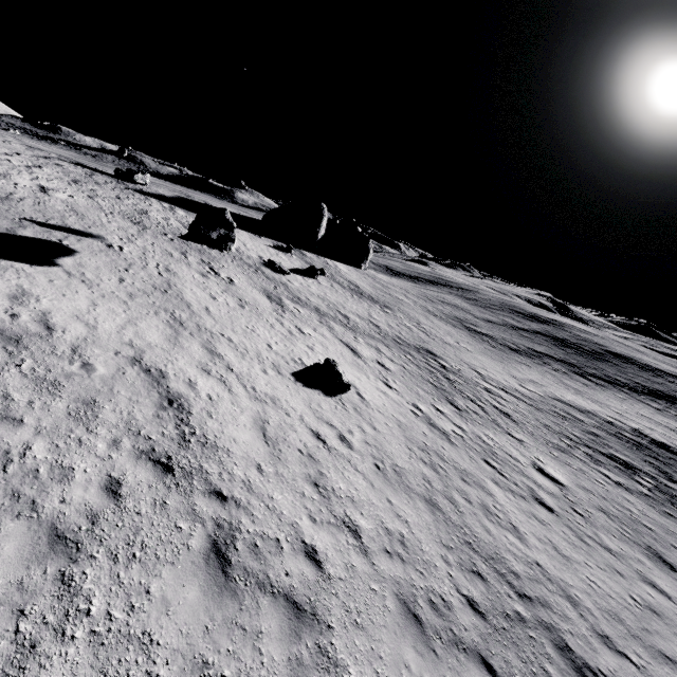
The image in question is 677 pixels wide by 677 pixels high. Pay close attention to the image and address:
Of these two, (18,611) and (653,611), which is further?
(653,611)

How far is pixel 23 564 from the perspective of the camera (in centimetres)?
486

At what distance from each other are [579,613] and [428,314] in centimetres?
3906

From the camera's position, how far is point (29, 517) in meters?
5.36

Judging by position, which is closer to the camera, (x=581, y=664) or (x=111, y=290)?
(x=581, y=664)

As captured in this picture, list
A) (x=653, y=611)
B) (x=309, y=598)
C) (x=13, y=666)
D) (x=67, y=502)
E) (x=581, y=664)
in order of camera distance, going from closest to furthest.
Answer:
(x=13, y=666)
(x=67, y=502)
(x=309, y=598)
(x=581, y=664)
(x=653, y=611)

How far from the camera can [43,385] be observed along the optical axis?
25.1 feet

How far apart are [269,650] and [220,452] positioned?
4191 mm

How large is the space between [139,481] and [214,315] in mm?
9646

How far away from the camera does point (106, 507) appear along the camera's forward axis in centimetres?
605

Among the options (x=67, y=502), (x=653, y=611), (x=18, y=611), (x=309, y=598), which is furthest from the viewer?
(x=653, y=611)

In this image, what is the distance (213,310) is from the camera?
15.9 meters

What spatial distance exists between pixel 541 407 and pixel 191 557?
27130 millimetres

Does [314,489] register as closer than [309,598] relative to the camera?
No

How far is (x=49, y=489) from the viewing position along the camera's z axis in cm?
586

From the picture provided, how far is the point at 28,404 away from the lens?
706cm

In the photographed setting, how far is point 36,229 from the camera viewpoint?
47.9ft

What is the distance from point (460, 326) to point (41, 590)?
4712cm

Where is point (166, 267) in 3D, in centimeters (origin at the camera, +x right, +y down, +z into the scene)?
(-912, -379, 1795)

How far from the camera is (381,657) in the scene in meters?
6.03

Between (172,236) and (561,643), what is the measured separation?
26944 millimetres

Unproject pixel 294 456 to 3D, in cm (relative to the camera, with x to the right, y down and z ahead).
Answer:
(-125, 336, 966)

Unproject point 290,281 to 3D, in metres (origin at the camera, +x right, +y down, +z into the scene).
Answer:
(-4.09, -4.80, 28.73)
